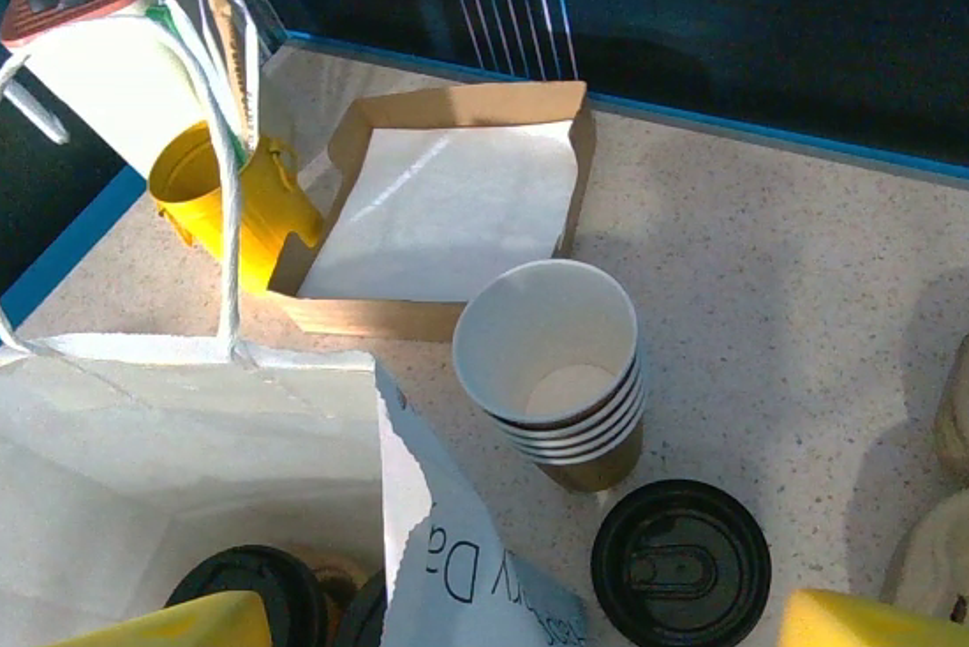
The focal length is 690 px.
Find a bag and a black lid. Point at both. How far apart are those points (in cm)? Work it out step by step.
Bag: pixel (115, 459), depth ≈ 30.4 cm
Black lid: pixel (679, 556), depth ≈ 36.7 cm
Difference across the image ≈ 27.2 cm
Depth difference = 36.7 - 30.4 = 6.3 cm
Straight-line distance = √(difference across the image² + depth difference²) = √(27.2² + 6.3²) = 27.9 cm
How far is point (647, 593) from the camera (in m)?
0.364
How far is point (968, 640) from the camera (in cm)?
7.4
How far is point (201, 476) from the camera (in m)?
0.331
